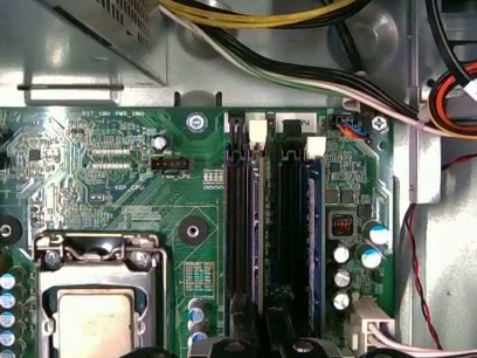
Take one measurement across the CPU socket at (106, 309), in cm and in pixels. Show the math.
Real span ~ 5.1 cm
Opposite edges: (37, 312), (168, 308)
Apparent span = sqrt((168 - 37)**2 + (312 - 308)**2) = 131 px
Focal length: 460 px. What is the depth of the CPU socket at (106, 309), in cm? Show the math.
Depth = focal length * real span / apparent span = 460 * 5.1 / 131 = 17.9 cm
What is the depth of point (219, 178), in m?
0.185
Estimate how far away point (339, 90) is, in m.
0.182
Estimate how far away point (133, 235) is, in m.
0.184
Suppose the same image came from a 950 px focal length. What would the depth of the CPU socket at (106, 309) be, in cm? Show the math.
Depth = focal length * real span / apparent span = 950 * 5.1 / 131 = 37.0 cm
